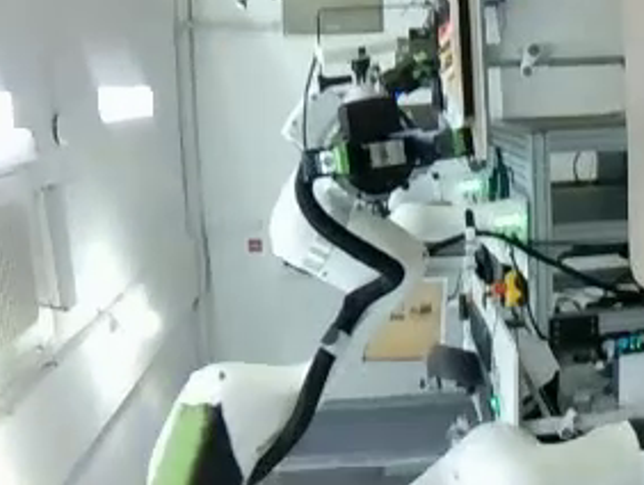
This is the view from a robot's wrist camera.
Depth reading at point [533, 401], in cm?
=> About 233 cm
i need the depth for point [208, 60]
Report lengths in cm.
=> About 603 cm
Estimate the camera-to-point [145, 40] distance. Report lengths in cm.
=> About 508 cm
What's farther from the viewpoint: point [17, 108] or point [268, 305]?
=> Point [268, 305]
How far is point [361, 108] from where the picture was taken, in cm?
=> About 76 cm
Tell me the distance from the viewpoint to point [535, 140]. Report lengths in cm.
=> About 222 cm
